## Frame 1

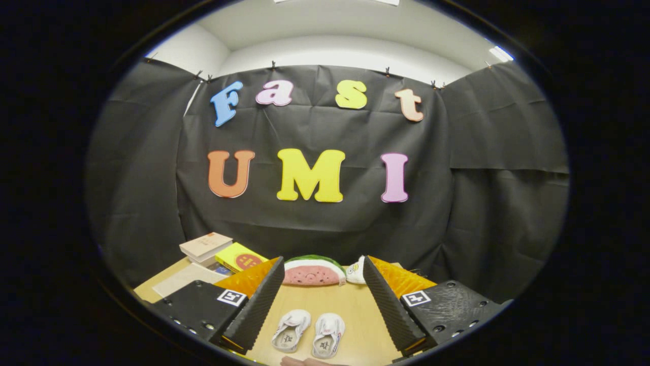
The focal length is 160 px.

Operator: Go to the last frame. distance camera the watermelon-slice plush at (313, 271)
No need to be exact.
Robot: 0.55 m.
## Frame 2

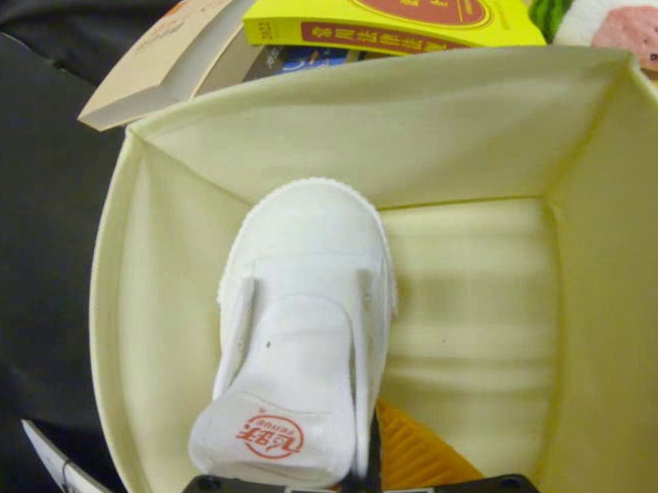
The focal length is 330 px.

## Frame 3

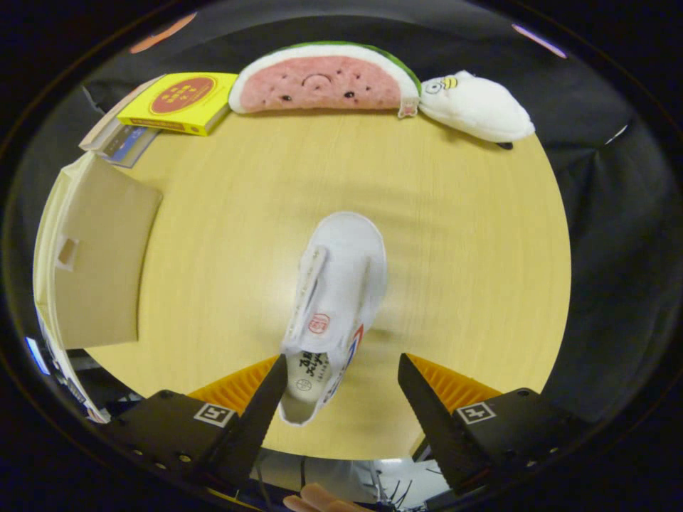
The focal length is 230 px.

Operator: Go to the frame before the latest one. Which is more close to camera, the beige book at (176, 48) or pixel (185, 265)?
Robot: Pixel (185, 265).
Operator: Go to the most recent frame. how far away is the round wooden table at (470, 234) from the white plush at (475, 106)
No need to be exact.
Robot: 0.22 m.
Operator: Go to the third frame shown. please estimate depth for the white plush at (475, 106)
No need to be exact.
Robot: 0.21 m.
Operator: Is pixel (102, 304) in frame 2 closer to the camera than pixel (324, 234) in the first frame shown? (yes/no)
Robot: Yes.
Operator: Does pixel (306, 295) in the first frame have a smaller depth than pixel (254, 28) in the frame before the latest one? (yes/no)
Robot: No.
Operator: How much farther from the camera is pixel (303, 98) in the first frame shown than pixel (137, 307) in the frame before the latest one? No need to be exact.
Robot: 0.75 m.
